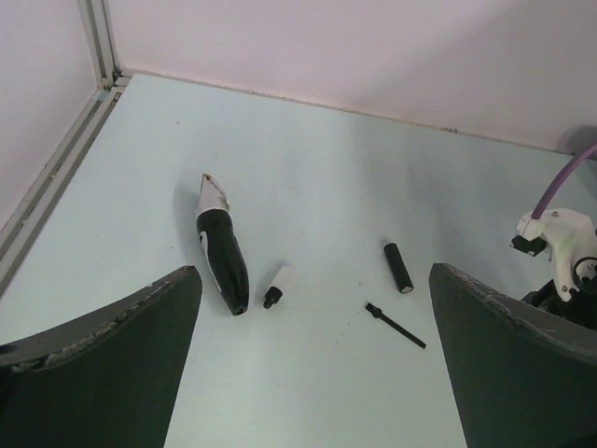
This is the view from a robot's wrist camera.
<question>Taking depth into account, what's the distance between the spot at pixel <155, 75> and the spot at pixel <344, 190>?</question>
<answer>0.392 m</answer>
<question>Work out how far the spot at pixel <591, 217> is from the spot at pixel <338, 330>.</question>
<answer>0.514 m</answer>
<question>What's the spatial distance between the spot at pixel <404, 299> and the spot at pixel <284, 41>?</question>
<answer>0.446 m</answer>
<question>closer one? the spot at pixel <155, 75> / the spot at pixel <373, 217></question>
<answer>The spot at pixel <373, 217></answer>
<question>Is the spot at pixel <284, 41> set back farther from the camera than the spot at pixel <338, 330>?</question>
<answer>Yep</answer>
